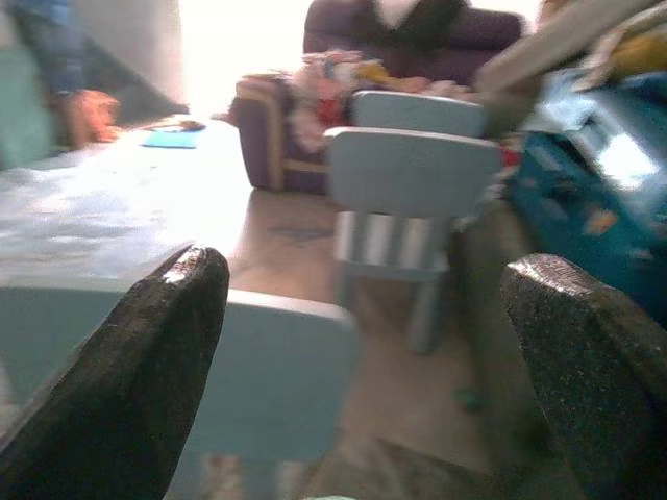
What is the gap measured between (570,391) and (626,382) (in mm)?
16

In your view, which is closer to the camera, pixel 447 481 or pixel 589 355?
pixel 589 355

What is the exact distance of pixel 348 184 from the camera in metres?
0.96

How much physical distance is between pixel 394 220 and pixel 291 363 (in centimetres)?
64.5

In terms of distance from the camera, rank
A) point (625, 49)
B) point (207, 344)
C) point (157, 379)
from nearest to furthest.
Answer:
point (157, 379), point (207, 344), point (625, 49)

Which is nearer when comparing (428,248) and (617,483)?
(617,483)

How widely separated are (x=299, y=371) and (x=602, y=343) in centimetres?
38.0

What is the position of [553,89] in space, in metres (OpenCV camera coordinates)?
(0.517, -0.363, 1.000)

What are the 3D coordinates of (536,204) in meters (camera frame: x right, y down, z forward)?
(0.441, -0.083, 0.929)

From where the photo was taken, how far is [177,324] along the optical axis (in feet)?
0.23

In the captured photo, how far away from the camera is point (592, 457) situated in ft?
0.24

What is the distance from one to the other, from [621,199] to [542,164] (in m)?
0.31

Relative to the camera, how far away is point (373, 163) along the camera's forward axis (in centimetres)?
91.8

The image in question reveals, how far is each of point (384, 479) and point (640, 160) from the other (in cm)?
78.1

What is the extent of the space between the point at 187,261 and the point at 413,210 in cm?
93.3

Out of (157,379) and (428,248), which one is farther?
(428,248)

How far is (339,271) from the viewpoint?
1122mm

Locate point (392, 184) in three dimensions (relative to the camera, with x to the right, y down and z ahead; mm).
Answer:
(128, -129, 949)

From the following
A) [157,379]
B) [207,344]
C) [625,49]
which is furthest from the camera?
[625,49]

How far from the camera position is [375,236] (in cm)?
107.2

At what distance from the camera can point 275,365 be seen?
0.42 meters

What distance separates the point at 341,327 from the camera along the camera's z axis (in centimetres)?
40.6

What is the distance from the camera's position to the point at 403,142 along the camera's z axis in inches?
34.87
